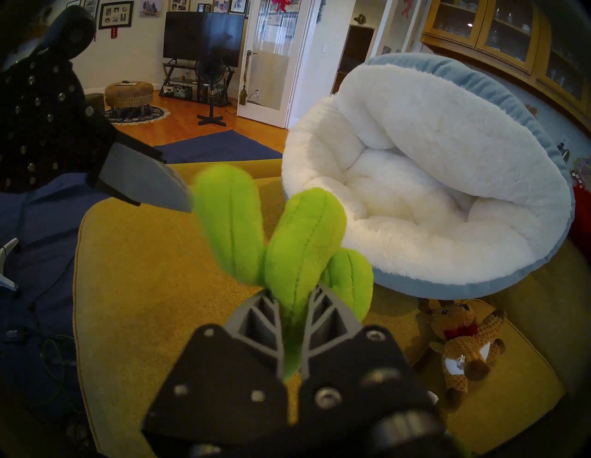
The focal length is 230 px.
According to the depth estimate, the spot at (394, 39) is 1.58 meters from the camera.
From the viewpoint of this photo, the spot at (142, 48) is 3.19 meters away.
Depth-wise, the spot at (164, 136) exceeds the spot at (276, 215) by 1.89 meters.
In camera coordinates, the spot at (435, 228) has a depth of 0.41 meters.
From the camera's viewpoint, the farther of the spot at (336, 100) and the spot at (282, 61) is the spot at (282, 61).
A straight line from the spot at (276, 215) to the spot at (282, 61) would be 3.31 meters long.
